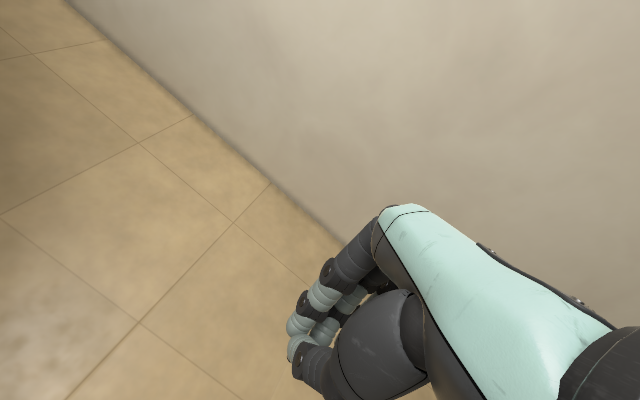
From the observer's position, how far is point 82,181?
3.123 ft

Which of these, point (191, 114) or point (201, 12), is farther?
point (191, 114)

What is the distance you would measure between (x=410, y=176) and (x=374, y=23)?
0.514 metres

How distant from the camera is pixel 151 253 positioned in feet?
3.146

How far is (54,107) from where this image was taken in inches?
40.11

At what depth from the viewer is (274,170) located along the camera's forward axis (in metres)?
1.355

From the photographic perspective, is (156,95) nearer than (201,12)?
No

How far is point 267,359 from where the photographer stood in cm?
99.4

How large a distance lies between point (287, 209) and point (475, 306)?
4.306 feet

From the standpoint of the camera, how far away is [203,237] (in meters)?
1.083

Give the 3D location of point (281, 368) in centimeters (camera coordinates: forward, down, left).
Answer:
(100.5, 55.1, 12.6)

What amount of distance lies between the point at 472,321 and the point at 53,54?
1.548 m

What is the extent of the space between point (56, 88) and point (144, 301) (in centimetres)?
80.3

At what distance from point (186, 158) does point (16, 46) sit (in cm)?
64.7

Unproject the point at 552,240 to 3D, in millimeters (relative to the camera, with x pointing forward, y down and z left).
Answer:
(1055, 139, -797)

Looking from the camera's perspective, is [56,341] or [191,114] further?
[191,114]

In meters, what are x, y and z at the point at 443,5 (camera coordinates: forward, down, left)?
(0.805, -0.509, -0.323)

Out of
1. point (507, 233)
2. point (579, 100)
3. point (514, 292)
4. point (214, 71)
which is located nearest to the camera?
point (514, 292)

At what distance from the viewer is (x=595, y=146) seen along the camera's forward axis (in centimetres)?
85.4

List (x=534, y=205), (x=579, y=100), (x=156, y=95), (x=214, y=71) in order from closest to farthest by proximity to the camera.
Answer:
(x=579, y=100), (x=534, y=205), (x=214, y=71), (x=156, y=95)

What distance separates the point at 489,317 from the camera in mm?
71

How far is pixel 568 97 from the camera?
815mm

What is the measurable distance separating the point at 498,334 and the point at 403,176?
1.104 m
